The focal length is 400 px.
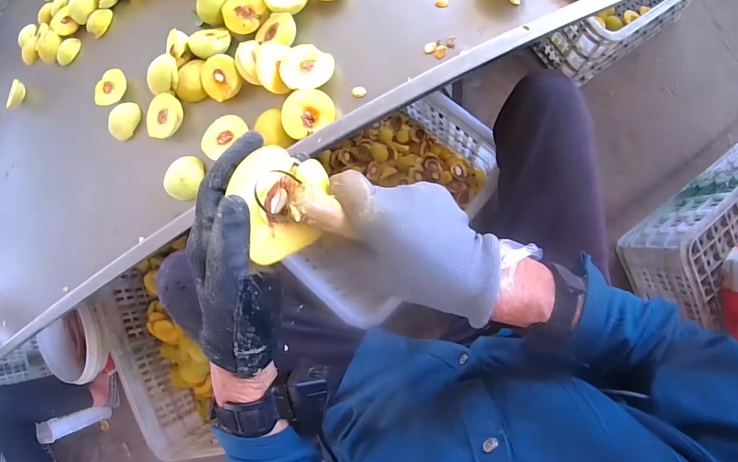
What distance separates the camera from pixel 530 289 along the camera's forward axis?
25.7cm

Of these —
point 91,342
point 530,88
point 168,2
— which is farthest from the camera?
point 91,342

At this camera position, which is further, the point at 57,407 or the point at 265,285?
the point at 57,407

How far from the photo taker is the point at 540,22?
15.39 inches

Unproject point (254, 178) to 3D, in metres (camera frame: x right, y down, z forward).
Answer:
(-0.074, -0.034, 0.253)

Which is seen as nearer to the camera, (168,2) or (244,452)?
(244,452)

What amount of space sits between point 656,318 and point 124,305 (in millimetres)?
943

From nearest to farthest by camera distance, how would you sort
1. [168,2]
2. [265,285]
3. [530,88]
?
[265,285]
[530,88]
[168,2]

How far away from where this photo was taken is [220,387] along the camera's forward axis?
27.5 cm

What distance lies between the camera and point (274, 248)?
261 mm

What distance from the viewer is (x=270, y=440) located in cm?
29.6

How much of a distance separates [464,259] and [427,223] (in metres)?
0.034

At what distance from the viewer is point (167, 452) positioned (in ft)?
2.218

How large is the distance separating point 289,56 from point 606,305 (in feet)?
1.435

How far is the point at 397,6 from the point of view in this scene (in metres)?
0.479

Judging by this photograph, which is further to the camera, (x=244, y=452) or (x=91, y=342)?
(x=91, y=342)

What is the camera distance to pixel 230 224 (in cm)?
22.6

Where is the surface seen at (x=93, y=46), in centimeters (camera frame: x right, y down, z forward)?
(-54.2, -36.4, 59.4)

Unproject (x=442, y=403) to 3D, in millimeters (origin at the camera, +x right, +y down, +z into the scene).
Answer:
(63, 144, 310)

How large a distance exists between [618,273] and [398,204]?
769 mm

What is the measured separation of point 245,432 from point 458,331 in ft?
0.864

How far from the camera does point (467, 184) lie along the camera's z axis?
2.496 feet

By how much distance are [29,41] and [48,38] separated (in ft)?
0.515
